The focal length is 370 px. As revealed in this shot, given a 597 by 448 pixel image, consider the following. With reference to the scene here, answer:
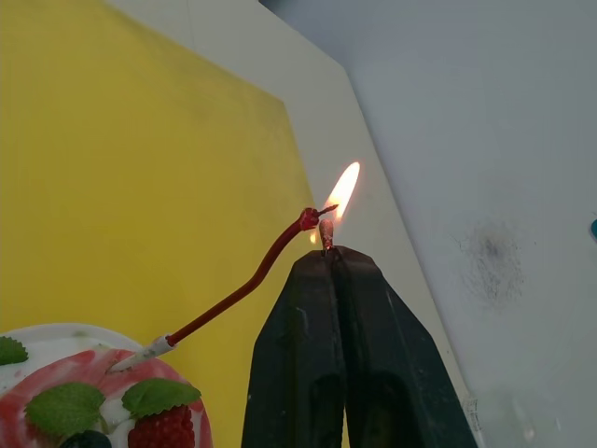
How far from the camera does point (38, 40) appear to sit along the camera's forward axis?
240 millimetres

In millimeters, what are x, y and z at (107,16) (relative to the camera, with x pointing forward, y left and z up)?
(302, 160, 174)

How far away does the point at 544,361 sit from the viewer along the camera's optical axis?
1.550 feet

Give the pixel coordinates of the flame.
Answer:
(343, 192)

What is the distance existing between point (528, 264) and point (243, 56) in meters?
0.48

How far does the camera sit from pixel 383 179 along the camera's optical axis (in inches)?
25.29

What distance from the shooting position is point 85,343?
155mm

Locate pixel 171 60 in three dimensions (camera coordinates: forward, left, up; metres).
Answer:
(0.341, 0.120, 0.154)

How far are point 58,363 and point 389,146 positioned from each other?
0.64 metres

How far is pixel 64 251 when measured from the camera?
0.630 feet

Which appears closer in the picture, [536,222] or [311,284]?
[311,284]

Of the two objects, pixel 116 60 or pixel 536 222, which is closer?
pixel 116 60

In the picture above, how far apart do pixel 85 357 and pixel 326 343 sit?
0.361 ft

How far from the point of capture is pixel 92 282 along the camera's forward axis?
195 millimetres

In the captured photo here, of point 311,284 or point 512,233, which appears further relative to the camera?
point 512,233

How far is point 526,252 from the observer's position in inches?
20.10

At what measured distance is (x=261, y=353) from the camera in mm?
65

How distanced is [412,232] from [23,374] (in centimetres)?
56.9
